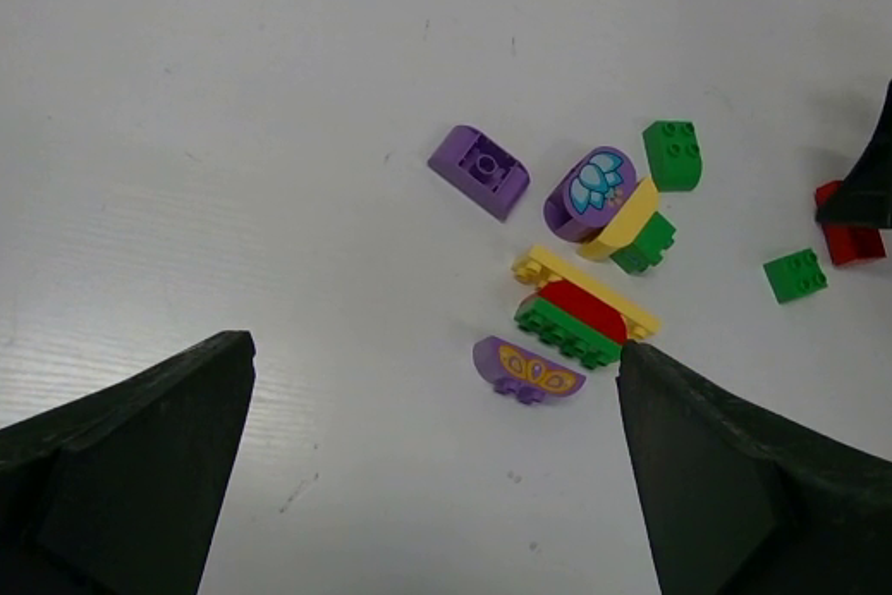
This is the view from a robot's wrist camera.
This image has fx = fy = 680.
Prompt: With a reach of 20 cm from the fingertips, would the gripper be unable to touch the green base brick at <652, 243> without moving the arm? Reply YES or NO.
Response: YES

Prompt: if the gripper stays where it is, does the small green brick at <671, 141> have to go left to line up with it? Reply YES or NO.
Response: YES

